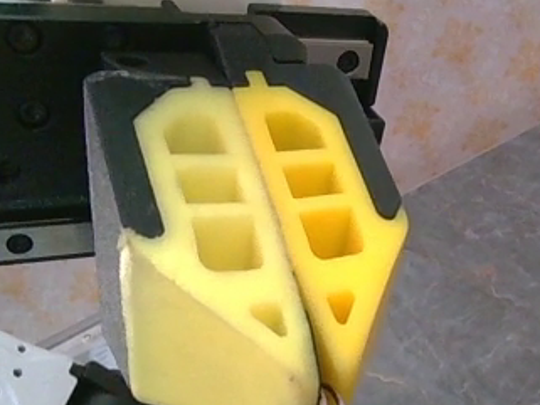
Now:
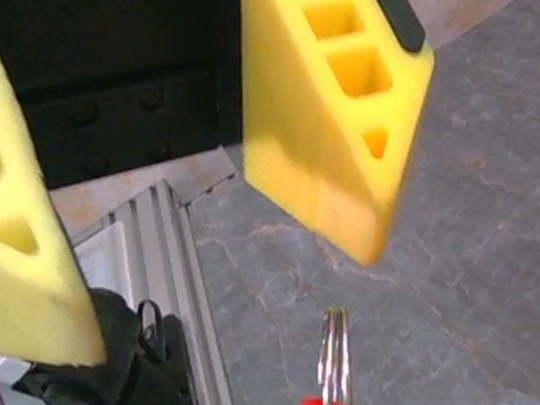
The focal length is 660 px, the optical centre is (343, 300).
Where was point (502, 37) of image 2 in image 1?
[515, 162]
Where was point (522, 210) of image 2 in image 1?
[530, 324]
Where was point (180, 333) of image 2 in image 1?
out of view
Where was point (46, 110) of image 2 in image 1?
moved
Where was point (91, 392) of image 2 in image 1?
out of view
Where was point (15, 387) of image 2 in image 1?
out of view
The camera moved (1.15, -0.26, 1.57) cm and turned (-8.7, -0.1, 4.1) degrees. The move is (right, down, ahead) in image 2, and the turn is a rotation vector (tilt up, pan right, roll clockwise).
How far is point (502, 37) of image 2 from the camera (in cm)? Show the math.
In image 1: (515, 162)
Lens distortion: small
With the camera's turn undone = (515, 162) rotated by (8.7, 0.1, -4.1) degrees = (510, 40)
Shift in x = 510 − 502 = 8 px, too small to triangulate
Depth ≈ 63.4 cm
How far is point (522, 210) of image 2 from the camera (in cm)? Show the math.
In image 1: (530, 324)
Lens distortion: small
With the camera's turn undone = (530, 324) rotated by (8.7, 0.1, -4.1) degrees = (530, 210)
Shift in x = 530 − 522 = 8 px, too small to triangulate
Depth ≈ 51.0 cm
